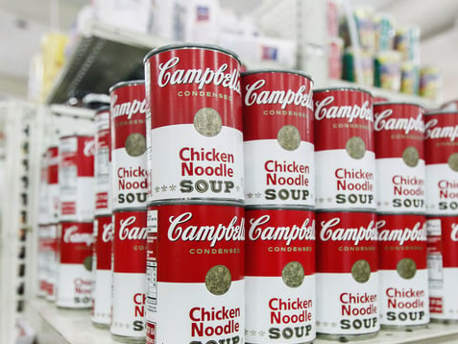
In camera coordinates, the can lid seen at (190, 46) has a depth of 43.5cm.
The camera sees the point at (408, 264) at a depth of 52.1cm.
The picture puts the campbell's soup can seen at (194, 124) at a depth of 42.4cm.
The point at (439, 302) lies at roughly 53.5cm from the camera.
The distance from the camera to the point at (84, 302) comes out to 60.1cm.
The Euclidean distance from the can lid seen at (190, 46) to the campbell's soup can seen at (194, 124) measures 5.5cm.
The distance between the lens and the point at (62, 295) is 61.0cm.
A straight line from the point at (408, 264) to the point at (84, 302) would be 30.0cm long.
